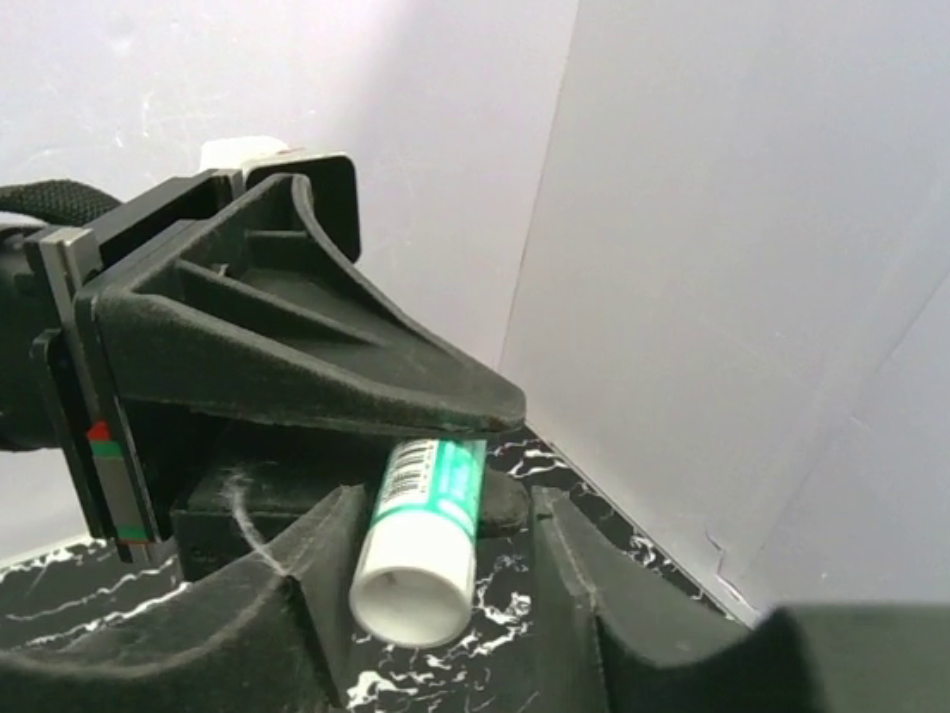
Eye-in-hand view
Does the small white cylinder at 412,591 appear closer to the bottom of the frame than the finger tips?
yes
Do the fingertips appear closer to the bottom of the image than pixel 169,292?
yes
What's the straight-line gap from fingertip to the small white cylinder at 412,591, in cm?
3.1
